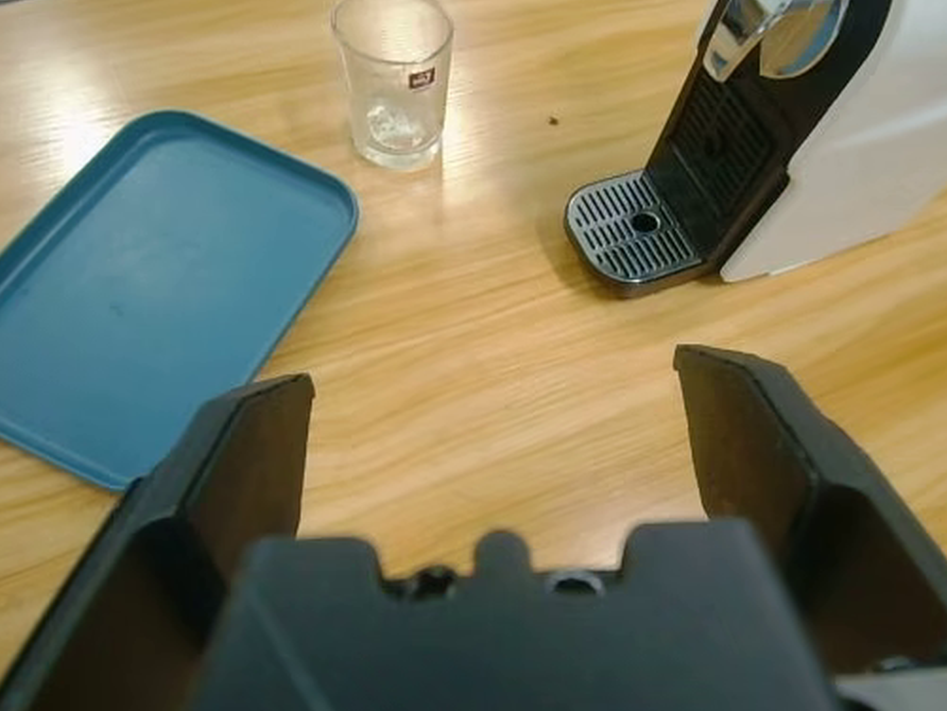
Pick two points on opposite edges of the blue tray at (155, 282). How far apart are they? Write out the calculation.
Actual size ≈ 24.1 cm
Opposite edges: (6, 440), (280, 153)
Apparent size = √((280 - 6)² + (440 - 153)²) = 397 px
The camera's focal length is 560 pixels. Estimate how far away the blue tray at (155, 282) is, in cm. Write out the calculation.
Depth = focal length × actual size / apparent size = 560 × 24.1 / 397 = 34.0 cm
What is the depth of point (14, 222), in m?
0.350
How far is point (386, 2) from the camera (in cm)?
35.8
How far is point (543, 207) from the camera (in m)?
0.407
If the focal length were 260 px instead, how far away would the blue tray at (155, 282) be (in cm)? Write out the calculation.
Depth = focal length × actual size / apparent size = 260 × 24.1 / 397 = 15.8 cm
